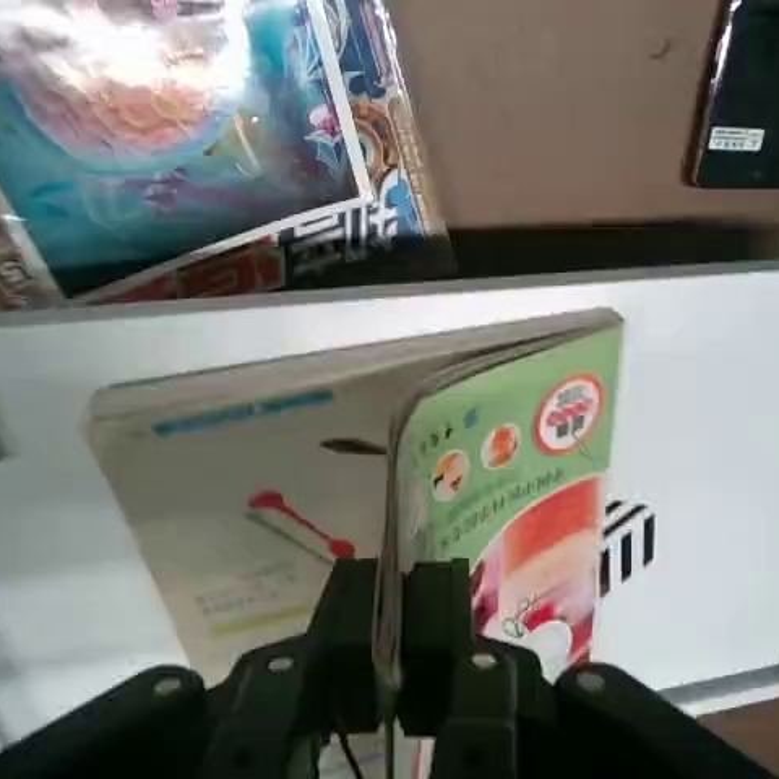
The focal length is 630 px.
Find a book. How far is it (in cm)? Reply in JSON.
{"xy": [258, 461], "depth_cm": 19.8}
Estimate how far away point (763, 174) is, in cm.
32.5
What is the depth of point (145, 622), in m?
0.224
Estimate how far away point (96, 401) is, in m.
0.181
